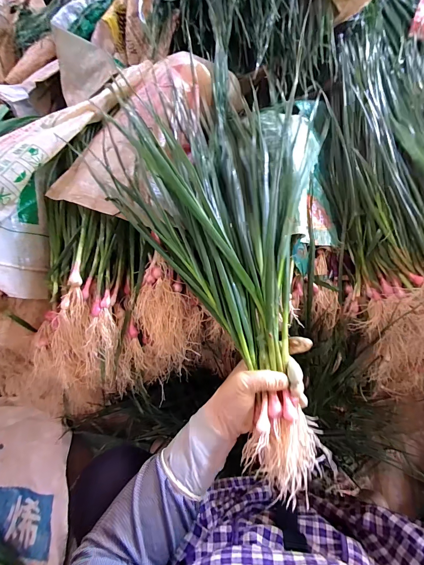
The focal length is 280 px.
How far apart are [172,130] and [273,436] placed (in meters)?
0.442

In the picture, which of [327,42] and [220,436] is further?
[327,42]

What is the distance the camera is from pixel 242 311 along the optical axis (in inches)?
13.89

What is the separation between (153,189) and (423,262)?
0.448 meters

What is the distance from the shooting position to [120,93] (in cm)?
42.5

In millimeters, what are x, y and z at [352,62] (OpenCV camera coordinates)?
(266, -415, 532)

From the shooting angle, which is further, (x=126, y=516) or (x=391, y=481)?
(x=391, y=481)

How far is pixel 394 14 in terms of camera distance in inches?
23.98

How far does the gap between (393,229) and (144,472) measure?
1.664ft

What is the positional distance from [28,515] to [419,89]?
125.0 centimetres

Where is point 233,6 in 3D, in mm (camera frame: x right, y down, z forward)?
(44, -561, 572)

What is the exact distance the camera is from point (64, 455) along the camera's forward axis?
688 millimetres

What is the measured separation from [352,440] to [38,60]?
1.351m

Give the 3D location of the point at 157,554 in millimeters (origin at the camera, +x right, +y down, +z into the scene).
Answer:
(-58, 289, 298)

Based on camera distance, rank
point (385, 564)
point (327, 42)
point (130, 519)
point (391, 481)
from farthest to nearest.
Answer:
1. point (391, 481)
2. point (327, 42)
3. point (385, 564)
4. point (130, 519)

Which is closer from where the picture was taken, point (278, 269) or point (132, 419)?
point (278, 269)

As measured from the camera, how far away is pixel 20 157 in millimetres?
415

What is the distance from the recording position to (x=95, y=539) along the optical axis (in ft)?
0.972

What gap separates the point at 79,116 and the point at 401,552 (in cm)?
82.9

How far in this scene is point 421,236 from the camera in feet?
1.498

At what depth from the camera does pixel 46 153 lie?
0.438m

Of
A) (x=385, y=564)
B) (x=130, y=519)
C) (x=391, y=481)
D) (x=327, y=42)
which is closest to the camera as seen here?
(x=130, y=519)

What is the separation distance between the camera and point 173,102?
44.1 centimetres
